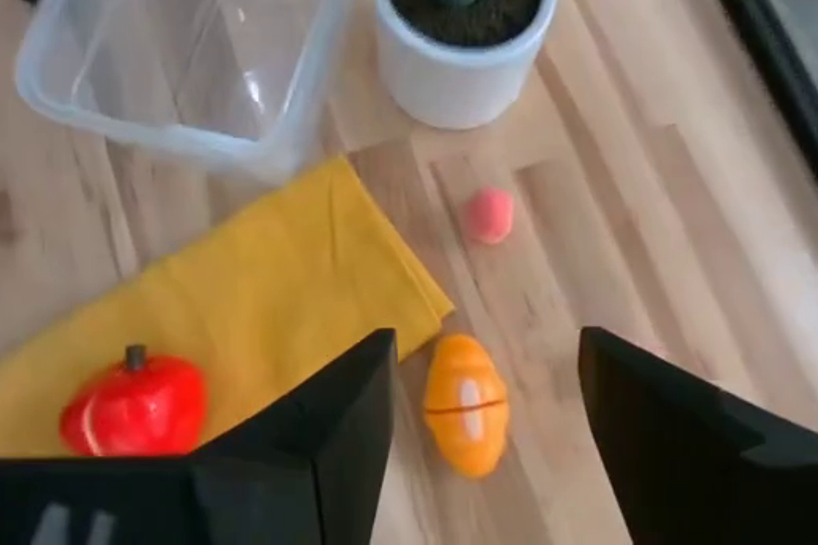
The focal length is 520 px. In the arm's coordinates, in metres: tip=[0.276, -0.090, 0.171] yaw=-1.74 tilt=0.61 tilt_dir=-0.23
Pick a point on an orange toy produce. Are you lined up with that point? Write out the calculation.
Orange toy produce: at (465, 388)
Going straight down, the gripper lands at: (452, 372)
Gap right in the picture ≈ 0.006 m
Gap up in the picture ≈ -0.008 m
Picture right, in the arm's axes = (cos(yaw), sin(yaw)) = (cos(-1.74), sin(-1.74)) = (-0.168, -0.986)
Picture up, in the arm's axes = (-sin(yaw), cos(yaw)) = (0.986, -0.168)
Move = gap right × picture right + gap up × picture up = 0.006 × (-0.168, -0.986) + (-0.008) × (0.986, -0.168) = (-0.009, -0.005) m
Goal = tip + move = (0.276, -0.090) + (-0.009, -0.005) = (0.267, -0.095) m
Distance to move = √((-0.009)² + (-0.005)²) = 0.010 m
Lined up (within 0.02 m)? 0.010 < 0.02, so yes
